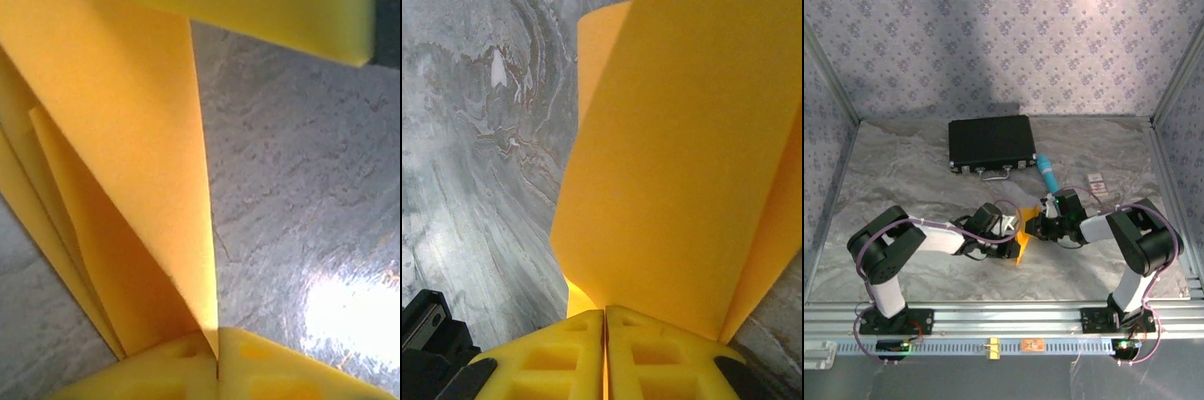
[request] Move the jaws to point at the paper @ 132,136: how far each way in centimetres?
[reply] Aiming the tool tip at the paper @ 132,136 without moving forward requires 1.4 centimetres left and 4.6 centimetres up.
